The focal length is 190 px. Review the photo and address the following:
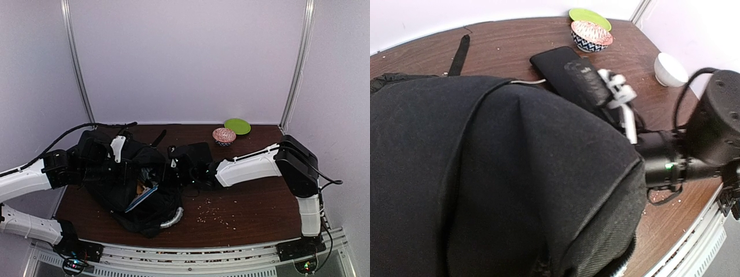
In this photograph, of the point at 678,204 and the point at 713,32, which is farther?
the point at 713,32

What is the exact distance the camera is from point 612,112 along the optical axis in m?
0.173

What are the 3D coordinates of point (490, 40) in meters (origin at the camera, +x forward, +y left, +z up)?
(0.416, 0.172, 0.260)

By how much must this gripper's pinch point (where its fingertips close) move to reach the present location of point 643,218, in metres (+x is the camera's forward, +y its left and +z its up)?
(0.233, -0.156, -0.086)

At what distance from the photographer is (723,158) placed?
119 millimetres

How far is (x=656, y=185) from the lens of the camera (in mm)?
167

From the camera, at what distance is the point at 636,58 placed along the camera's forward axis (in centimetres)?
55.2

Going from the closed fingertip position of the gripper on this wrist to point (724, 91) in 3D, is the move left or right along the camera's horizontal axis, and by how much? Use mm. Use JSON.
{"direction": "right", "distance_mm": 112}

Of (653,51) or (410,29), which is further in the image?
(653,51)

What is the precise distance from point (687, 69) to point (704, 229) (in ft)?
1.977

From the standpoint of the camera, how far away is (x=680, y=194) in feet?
1.230

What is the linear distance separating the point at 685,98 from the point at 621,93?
53.8cm

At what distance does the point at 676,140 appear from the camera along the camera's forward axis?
0.161 meters

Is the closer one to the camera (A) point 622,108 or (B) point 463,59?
(A) point 622,108

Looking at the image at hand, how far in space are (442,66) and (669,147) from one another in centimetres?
43.7

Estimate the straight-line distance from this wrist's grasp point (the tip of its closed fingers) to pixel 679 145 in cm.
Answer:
13.8

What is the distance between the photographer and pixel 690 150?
14.7 cm

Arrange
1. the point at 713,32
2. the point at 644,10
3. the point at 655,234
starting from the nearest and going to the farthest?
the point at 655,234 < the point at 713,32 < the point at 644,10

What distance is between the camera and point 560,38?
1.601ft

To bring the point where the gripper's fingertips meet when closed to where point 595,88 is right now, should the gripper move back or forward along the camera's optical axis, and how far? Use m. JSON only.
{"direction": "forward", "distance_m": 0.077}

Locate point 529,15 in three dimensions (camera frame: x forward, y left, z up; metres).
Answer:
(0.514, 0.096, 0.405)

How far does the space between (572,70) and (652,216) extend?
1.023 feet

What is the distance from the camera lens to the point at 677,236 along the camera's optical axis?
0.328 m

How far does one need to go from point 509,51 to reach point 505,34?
76mm

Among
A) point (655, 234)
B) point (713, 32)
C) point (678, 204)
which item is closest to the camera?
point (655, 234)

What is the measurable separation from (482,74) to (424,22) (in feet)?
0.865

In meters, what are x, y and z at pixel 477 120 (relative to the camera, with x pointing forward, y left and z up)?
(0.102, 0.046, 0.014)
